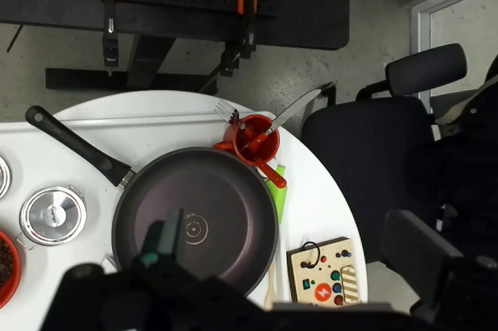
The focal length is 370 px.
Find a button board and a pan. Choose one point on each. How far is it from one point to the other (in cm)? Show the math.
Button board: at (323, 275), depth ≈ 76.2 cm
Pan: at (213, 200), depth ≈ 71.4 cm
Offset in the image plane ≈ 27.8 cm
Depth offset = 76.2 - 71.4 = 4.8 cm
Total distance = √(offset in the image plane² + depth offset²) = √(27.8² + 4.8²) = 28.2 cm
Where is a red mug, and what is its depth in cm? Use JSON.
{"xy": [258, 139], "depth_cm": 68.3}
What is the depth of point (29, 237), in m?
0.631
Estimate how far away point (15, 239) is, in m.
0.642
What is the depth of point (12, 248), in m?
0.604
